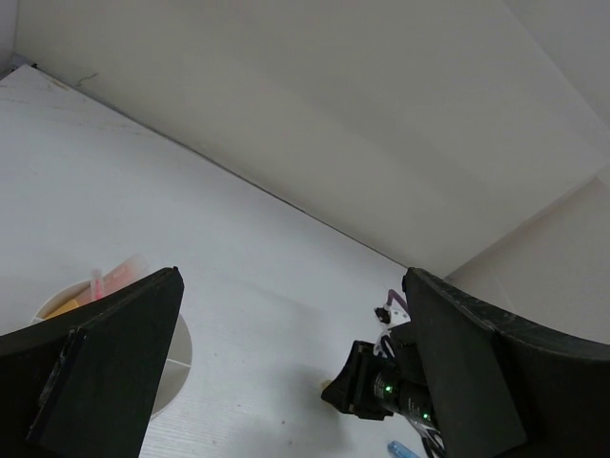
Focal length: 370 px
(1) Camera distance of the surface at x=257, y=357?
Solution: 54.8 centimeters.
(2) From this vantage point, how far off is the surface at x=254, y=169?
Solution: 82.5 centimeters.
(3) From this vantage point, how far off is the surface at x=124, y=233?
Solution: 53.6 centimeters.
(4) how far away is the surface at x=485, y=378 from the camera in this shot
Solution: 8.4 centimeters.
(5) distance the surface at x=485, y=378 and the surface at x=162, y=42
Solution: 72.5 centimeters.
